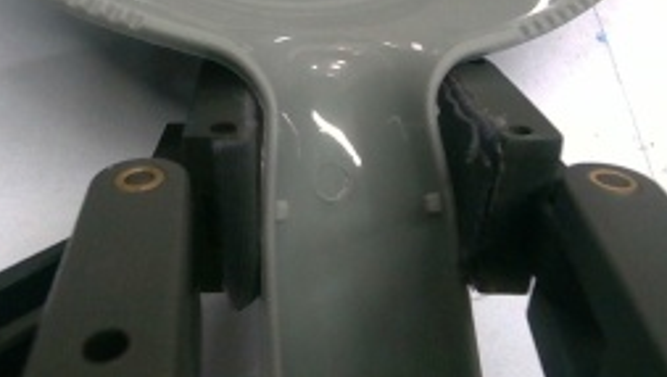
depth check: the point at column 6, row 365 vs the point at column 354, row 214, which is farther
point at column 354, row 214

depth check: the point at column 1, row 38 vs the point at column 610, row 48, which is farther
point at column 610, row 48

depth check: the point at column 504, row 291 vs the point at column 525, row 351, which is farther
point at column 525, row 351

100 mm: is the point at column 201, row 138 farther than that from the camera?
No.

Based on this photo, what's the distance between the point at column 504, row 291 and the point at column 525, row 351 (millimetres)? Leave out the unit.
43

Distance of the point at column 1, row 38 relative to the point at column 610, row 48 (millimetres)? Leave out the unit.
140

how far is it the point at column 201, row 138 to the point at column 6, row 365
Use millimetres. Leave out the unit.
36

